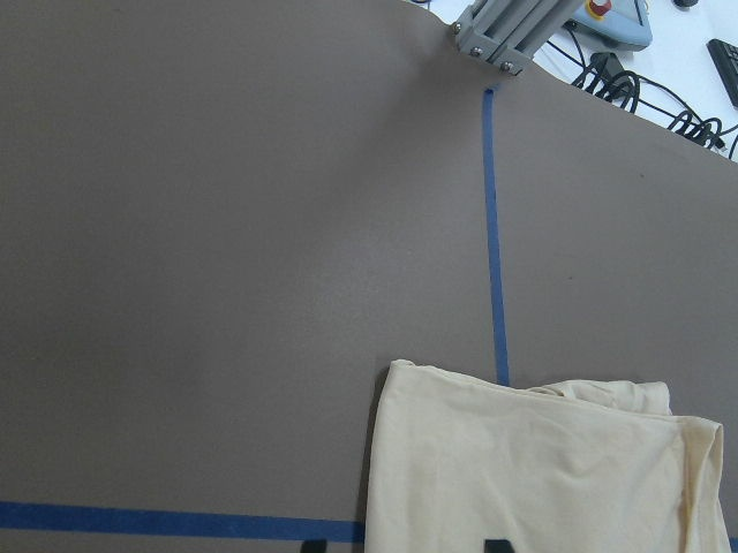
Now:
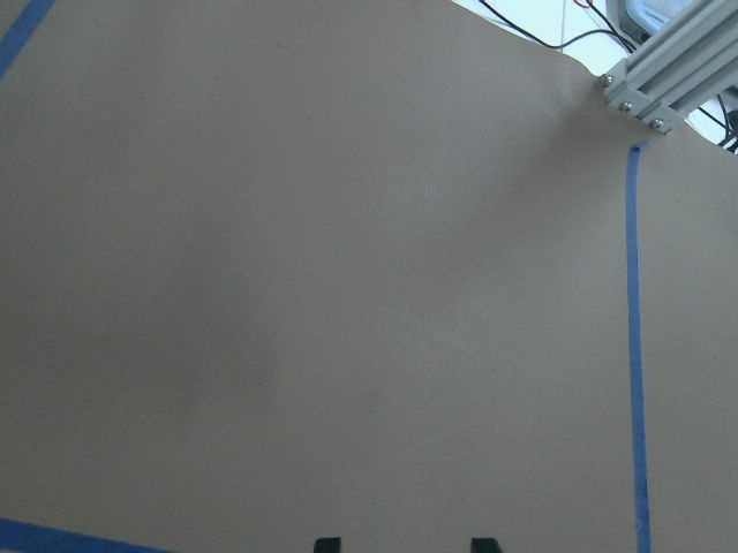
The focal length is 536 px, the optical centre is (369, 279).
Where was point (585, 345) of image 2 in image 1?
[448, 275]
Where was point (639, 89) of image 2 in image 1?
[485, 33]
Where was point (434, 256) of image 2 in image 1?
[296, 206]
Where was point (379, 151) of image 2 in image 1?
[233, 109]
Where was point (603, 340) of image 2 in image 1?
[465, 269]
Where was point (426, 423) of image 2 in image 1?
[298, 361]
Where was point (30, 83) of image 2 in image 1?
out of view
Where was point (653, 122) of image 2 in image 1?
[503, 65]
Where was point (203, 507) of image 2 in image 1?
[77, 463]
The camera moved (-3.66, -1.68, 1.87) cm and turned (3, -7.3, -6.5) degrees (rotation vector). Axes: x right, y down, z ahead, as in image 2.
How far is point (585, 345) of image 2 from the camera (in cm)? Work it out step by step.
In image 1: (448, 275)
Lens distortion: small
Corrected for the turn = (448, 275) rotated by (-3, 7.3, 6.5) degrees = (518, 317)
Shift in x = 518 - 585 = -67 px
Pixels from centre = 518 - 369 = 149 px
Depth = (focal length * move right - pixels from centre * move ahead) / shift = (536 * (-3.66) - 149 * 1.87) / (-67) = (-1961.76 - 278.63) / (-67) = -2240.39 / (-67) = 33.4 cm
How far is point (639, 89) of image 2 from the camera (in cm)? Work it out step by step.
In image 1: (485, 33)
Lens distortion: small
Corrected for the turn = (485, 33) rotated by (-3, 7.3, 6.5) degrees = (582, 76)
Shift in x = 582 - 639 = -57 px
Pixels from centre = 582 - 369 = 213 px
Depth = (focal length * move right - pixels from centre * move ahead) / shift = (536 * (-3.66) - 213 * 1.87) / (-57) = (-1961.76 - 398.31) / (-57) = -2360.07 / (-57) = 41.4 cm
